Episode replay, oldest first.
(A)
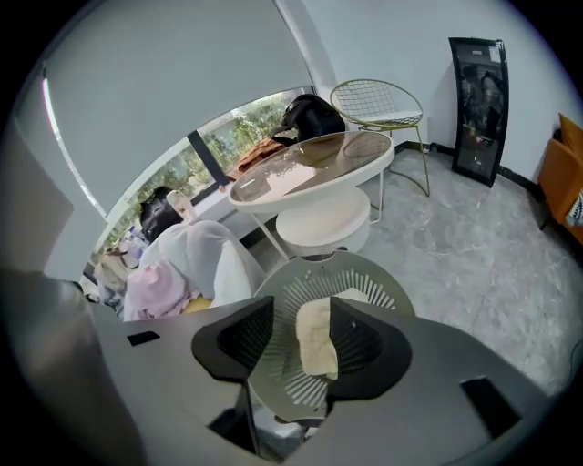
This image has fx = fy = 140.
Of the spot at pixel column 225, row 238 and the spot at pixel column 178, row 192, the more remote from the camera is the spot at pixel column 178, row 192.
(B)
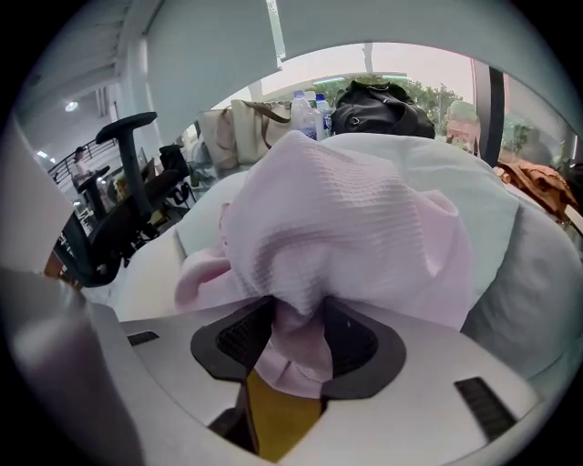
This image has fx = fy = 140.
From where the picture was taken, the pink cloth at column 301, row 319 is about 3.4 inches away.
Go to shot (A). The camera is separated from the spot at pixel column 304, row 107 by 24.1 inches.
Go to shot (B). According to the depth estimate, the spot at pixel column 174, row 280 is 6.9 inches from the camera.
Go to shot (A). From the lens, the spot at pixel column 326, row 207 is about 24.5 inches away.
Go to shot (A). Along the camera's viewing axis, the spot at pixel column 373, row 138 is 15.3 inches out.
